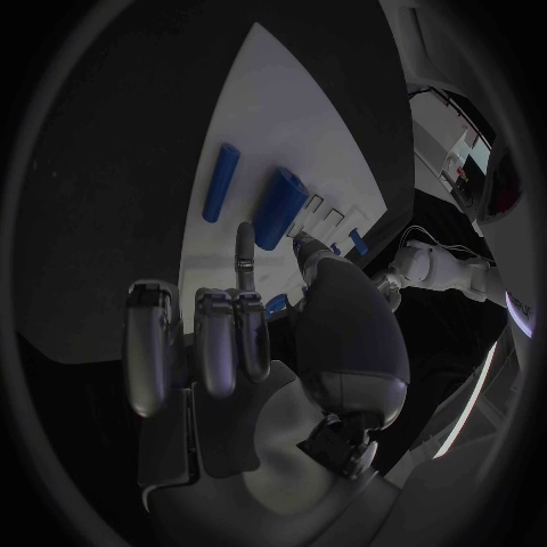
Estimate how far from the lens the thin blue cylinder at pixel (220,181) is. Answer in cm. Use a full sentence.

The camera sees the thin blue cylinder at pixel (220,181) at a depth of 9.2 cm.

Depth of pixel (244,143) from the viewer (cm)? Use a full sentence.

From the lens, pixel (244,143) is about 9.0 cm away.

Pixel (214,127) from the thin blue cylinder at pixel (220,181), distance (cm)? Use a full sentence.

A straight line from pixel (214,127) to the thin blue cylinder at pixel (220,181) would be 2.9 cm long.

